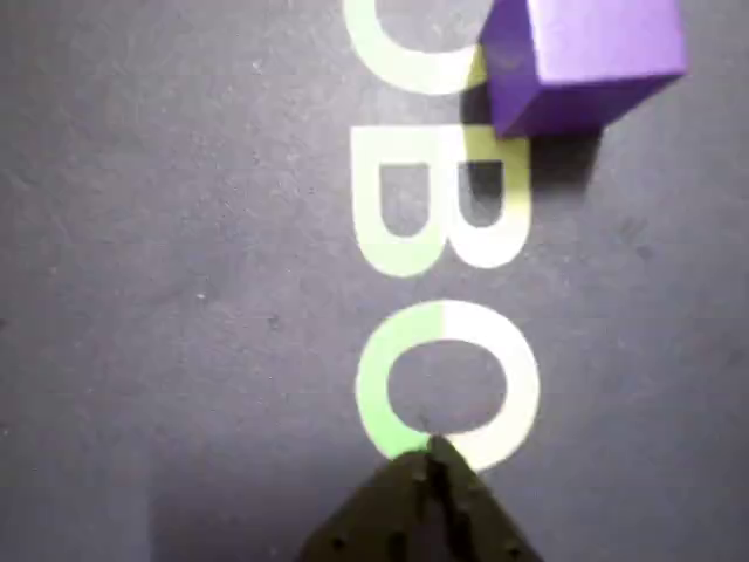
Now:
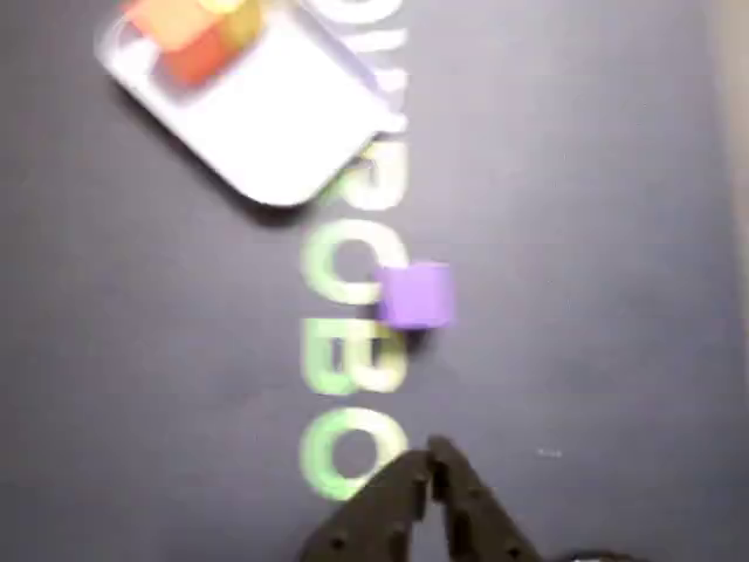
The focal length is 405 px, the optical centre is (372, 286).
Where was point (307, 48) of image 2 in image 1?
out of view
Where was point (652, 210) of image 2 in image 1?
out of view
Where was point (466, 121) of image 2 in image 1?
out of view
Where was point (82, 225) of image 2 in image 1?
out of view
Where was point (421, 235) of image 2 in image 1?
out of view
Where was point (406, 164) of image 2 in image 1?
out of view
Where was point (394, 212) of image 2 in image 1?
out of view
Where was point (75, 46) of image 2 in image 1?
out of view
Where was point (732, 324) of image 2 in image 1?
out of view
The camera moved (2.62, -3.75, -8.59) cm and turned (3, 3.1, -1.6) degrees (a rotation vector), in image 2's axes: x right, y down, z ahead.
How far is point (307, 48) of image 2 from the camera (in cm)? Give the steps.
In image 1: out of view, so can't triangulate
Depth by eye ≈ 16.5 cm
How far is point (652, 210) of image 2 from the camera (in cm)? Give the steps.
In image 1: out of view, so can't triangulate
Depth by eye ≈ 17.7 cm
